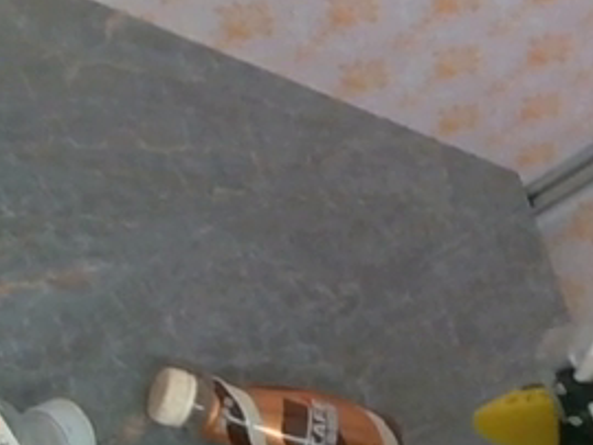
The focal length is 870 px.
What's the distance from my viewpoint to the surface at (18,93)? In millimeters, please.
585 mm
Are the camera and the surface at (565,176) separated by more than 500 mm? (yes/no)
yes
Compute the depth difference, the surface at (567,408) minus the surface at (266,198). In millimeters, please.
-259 mm
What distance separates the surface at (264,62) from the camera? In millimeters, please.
786 mm
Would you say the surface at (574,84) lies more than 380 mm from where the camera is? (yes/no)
yes
